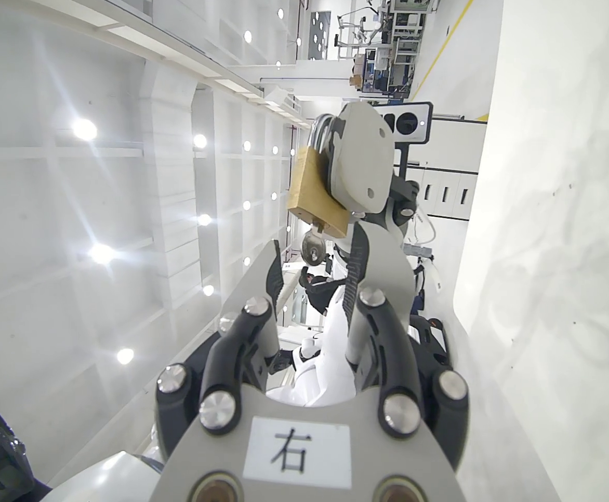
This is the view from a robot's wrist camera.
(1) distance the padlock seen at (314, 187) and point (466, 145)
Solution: 2.23 metres.
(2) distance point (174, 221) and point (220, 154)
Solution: 1.51 metres.
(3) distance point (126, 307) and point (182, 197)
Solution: 1.72 metres.
